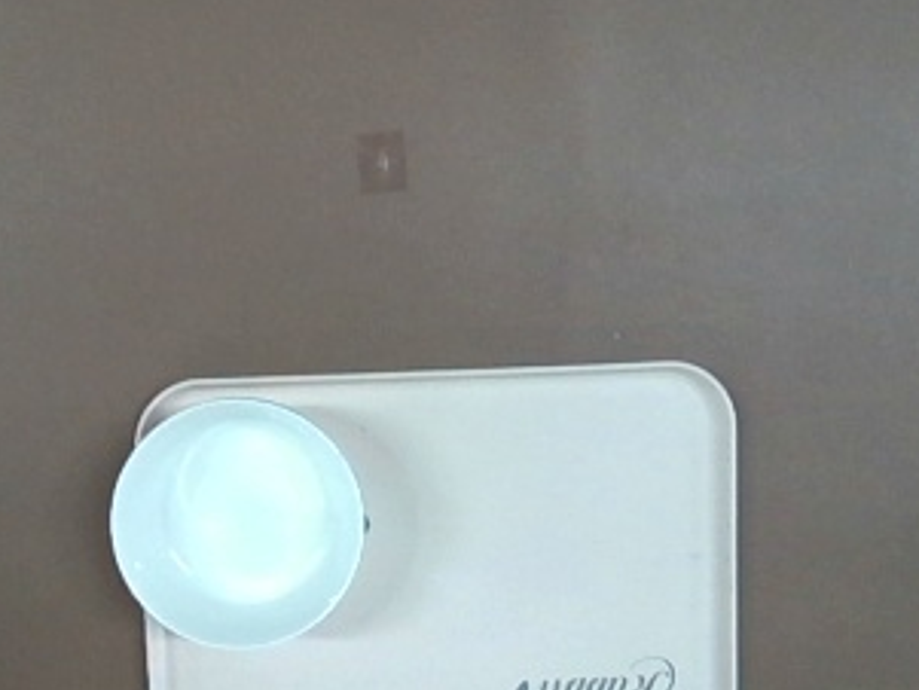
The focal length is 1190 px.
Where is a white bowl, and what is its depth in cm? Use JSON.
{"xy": [239, 505], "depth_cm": 59.4}
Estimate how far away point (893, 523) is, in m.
0.618
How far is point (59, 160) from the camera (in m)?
0.594
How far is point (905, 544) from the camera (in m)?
0.619
